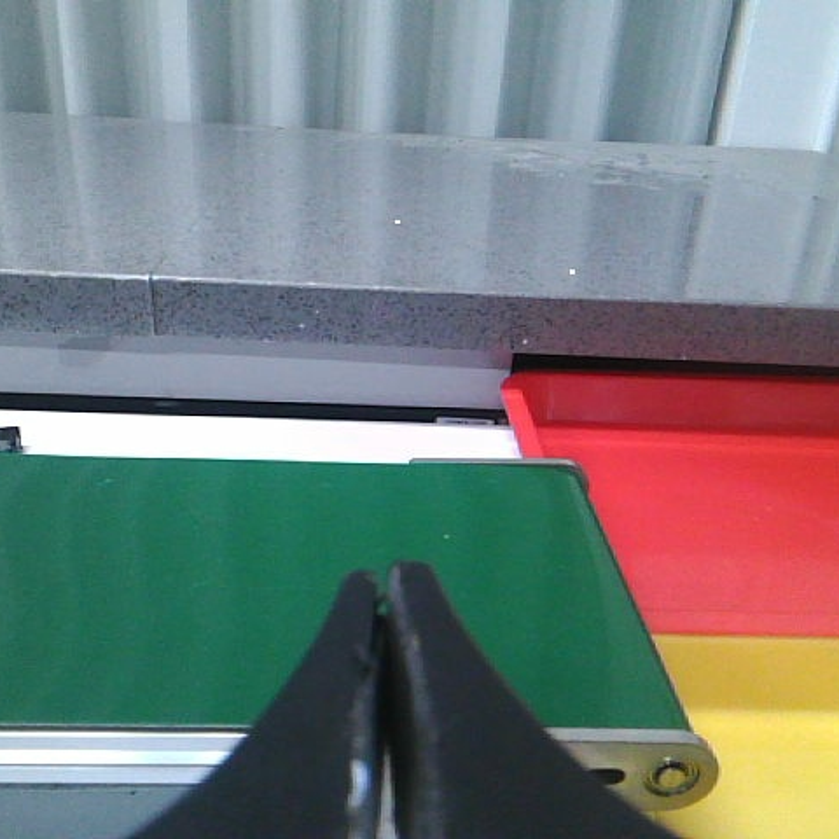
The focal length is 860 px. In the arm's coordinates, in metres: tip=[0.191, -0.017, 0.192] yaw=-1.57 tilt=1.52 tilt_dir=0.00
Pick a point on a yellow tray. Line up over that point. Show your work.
Yellow tray: at (824, 734)
Going straight down, the gripper lands: below the image
Offset right in the image: about 0.166 m
Offset up in the image: about 0.164 m
Image right, in the arm's axes = (cos(yaw), sin(yaw)) = (cos(-1.57), sin(-1.57)) = (0.001, -1.000)
Image up, in the arm's axes = (-sin(yaw), cos(yaw)) = (1.000, 0.001)
Move = offset right * image right + offset up * image up = 0.166 * (0.001, -1.000) + 0.164 * (1.000, 0.001) = (0.164, -0.166) m
Target = tip + move = (0.191, -0.017) + (0.164, -0.166) = (0.355, -0.183) m
Length of the move = sqrt(0.164^2 + (-0.166)^2) = 0.233 m
Lined up already (within 0.02 m)? 0.233 >= 0.02, so no
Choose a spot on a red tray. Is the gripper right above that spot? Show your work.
Red tray: at (754, 506)
Going straight down, the gripper lands: below the image
Offset right in the image: about 0.202 m
Offset up in the image: about 0.330 m
Image right, in the arm's axes = (cos(yaw), sin(yaw)) = (cos(-1.57), sin(-1.57)) = (0.001, -1.000)
Image up, in the arm's axes = (-sin(yaw), cos(yaw)) = (1.000, 0.001)
Move = offset right * image right + offset up * image up = 0.202 * (0.001, -1.000) + 0.330 * (1.000, 0.001) = (0.330, -0.202) m
Target = tip + move = (0.191, -0.017) + (0.330, -0.202) = (0.521, -0.219) m
Length of the move = sqrt(0.330^2 + (-0.202)^2) = 0.387 m
Lined up (within 0.02 m)? 0.387 >= 0.02, so no
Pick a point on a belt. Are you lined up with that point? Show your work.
Belt: at (177, 561)
Going straight down, the gripper lands: below the image
Offset right in the image: about -0.079 m
Offset up in the image: about 0.168 m
Image right, in the arm's axes = (cos(yaw), sin(yaw)) = (cos(-1.57), sin(-1.57)) = (0.001, -1.000)
Image up, in the arm's axes = (-sin(yaw), cos(yaw)) = (1.000, 0.001)
Move = offset right * image right + offset up * image up = -0.079 * (0.001, -1.000) + 0.168 * (1.000, 0.001) = (0.168, 0.079) m
Target = tip + move = (0.191, -0.017) + (0.168, 0.079) = (0.359, 0.062) m
Length of the move = sqrt(0.168^2 + 0.079^2) = 0.186 m
Lined up (within 0.02 m)? 0.186 >= 0.02, so no
